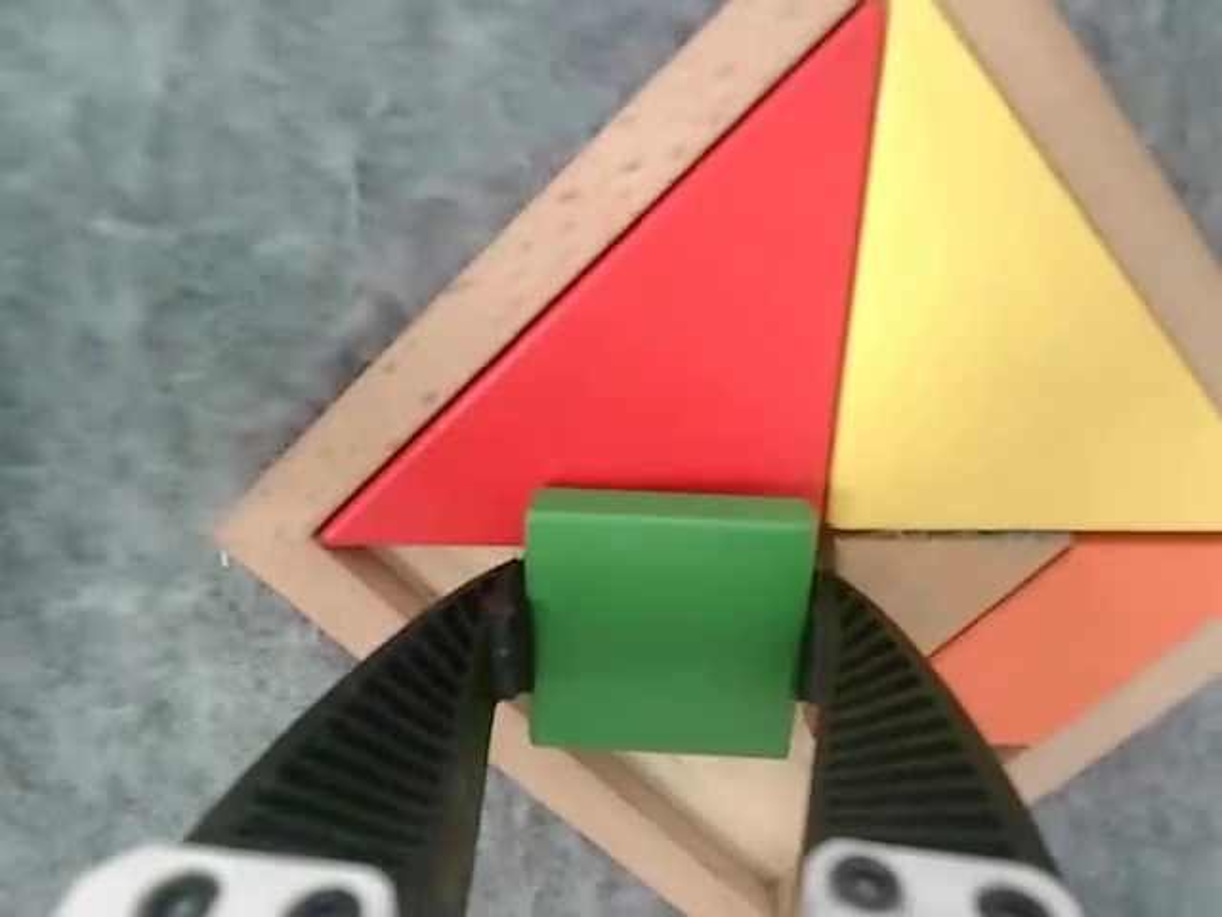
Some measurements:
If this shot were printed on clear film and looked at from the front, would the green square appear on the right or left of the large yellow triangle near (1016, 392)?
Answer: Left
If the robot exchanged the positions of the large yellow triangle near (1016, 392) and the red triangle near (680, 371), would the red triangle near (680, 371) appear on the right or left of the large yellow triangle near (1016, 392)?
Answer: Right
